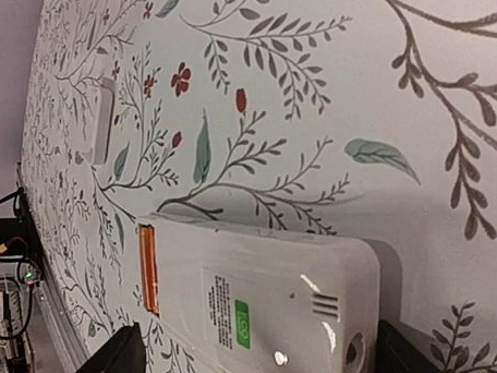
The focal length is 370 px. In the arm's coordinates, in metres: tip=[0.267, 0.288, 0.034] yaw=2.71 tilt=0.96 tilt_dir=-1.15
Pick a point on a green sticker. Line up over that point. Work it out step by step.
Green sticker: pixel (241, 308)
Going straight down, the gripper lands at: (264, 341)
Offset right in the picture ≈ -0.010 m
Offset up in the picture ≈ 0.009 m
Picture right, in the arm's axes = (cos(yaw), sin(yaw)) = (cos(2.71), sin(2.71)) = (-0.908, 0.418)
Picture up, in the arm's axes = (-sin(yaw), cos(yaw)) = (-0.418, -0.908)
Move = offset right × picture right + offset up × picture up = -0.010 × (-0.908, 0.418) + 0.009 × (-0.418, -0.908) = (0.005, -0.012) m
Target = tip + move = (0.267, 0.288) + (0.005, -0.012) = (0.272, 0.276) m
Length of the move = √(0.005² + (-0.012)²) = 0.013 m
Lined up before moving (within 0.02 m)? 0.013 < 0.02, so yes
